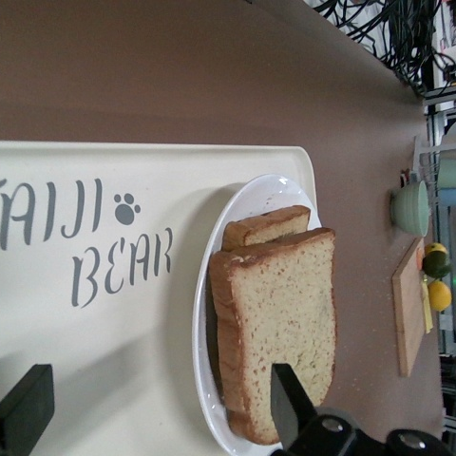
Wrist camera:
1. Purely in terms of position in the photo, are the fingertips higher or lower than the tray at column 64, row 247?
lower
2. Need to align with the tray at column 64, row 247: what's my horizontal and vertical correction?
left by 2.1 inches / up by 2.1 inches
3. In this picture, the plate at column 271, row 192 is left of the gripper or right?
right
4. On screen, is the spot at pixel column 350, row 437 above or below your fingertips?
below
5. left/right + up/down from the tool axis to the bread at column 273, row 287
right by 2.7 inches / up by 0.7 inches
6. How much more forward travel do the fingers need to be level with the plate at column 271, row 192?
5.9 inches
